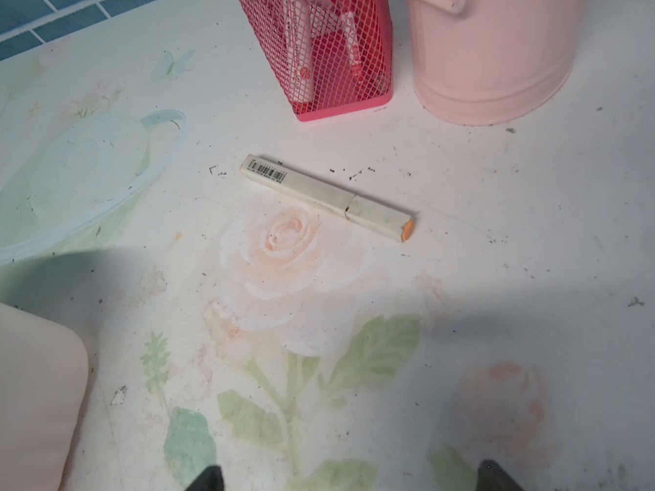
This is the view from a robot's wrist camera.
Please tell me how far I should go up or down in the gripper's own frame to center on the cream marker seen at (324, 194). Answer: Up: 4.4cm
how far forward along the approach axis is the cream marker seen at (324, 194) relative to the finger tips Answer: Approx. 14.7cm
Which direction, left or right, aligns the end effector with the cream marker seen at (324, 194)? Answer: Left
